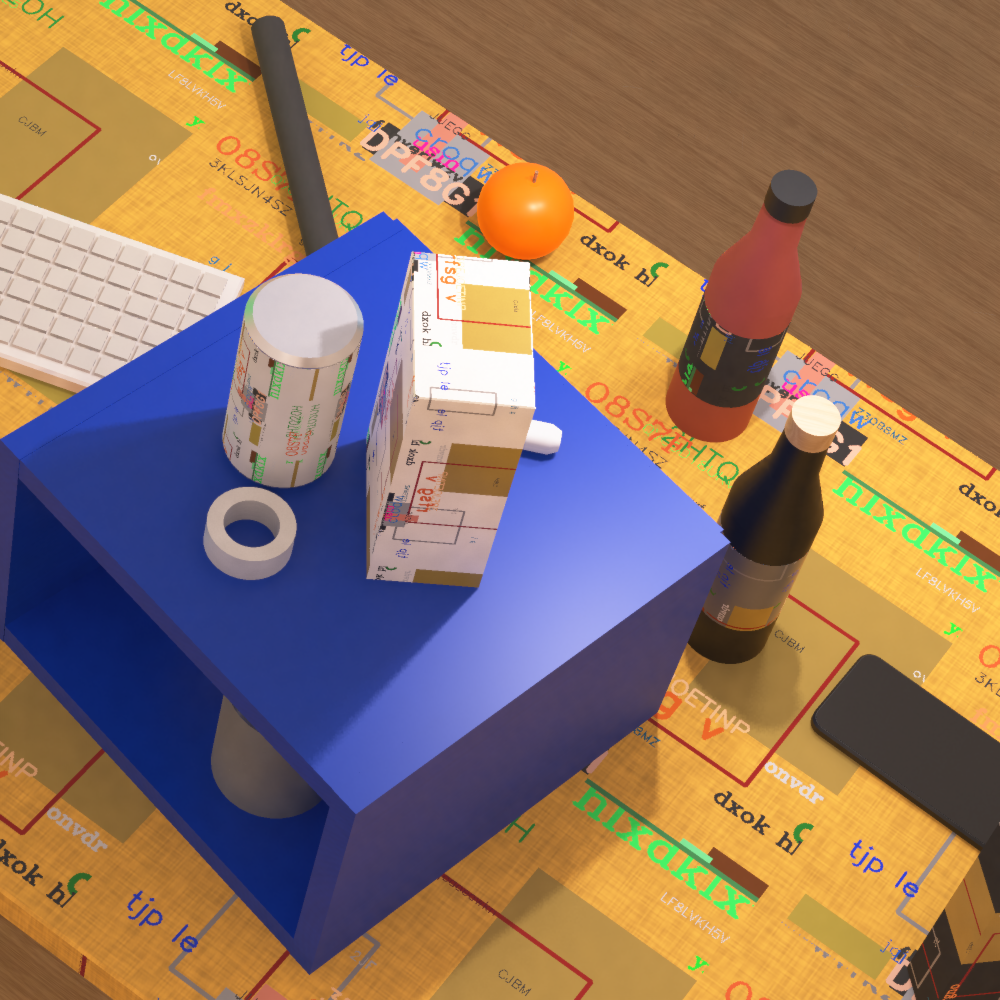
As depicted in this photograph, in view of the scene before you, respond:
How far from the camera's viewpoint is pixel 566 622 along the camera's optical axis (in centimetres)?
173.3

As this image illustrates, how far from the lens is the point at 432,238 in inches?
84.08

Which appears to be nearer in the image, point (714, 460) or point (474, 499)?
point (474, 499)

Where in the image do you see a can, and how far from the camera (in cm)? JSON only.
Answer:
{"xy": [291, 380], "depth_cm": 166.4}

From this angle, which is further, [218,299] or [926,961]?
[218,299]

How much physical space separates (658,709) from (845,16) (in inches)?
69.08

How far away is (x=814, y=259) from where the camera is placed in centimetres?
329.6

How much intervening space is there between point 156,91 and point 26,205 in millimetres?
155

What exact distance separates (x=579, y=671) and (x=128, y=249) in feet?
1.658

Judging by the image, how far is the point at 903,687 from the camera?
1.977 m

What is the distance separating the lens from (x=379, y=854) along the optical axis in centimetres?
172.1

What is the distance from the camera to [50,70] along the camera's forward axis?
7.091 ft

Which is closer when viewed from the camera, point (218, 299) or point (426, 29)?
point (218, 299)

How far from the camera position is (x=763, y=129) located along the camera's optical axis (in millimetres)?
3395

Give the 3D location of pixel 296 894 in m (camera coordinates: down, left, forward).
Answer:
(0.233, 0.120, 1.801)

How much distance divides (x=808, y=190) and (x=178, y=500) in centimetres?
45.8

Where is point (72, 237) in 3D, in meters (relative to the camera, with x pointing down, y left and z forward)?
(-0.177, 0.289, 2.056)

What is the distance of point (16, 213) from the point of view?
2.063 m
